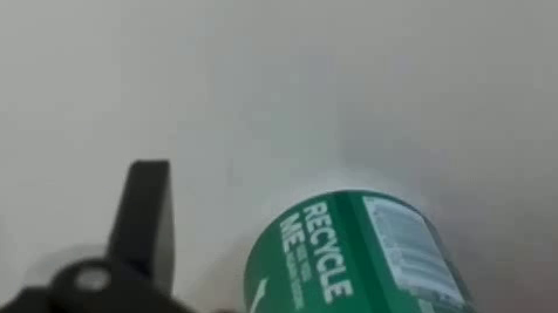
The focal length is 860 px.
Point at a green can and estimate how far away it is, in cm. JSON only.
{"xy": [355, 293], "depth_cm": 19.4}
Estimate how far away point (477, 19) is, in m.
0.217
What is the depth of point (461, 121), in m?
0.228
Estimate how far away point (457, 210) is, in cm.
23.9
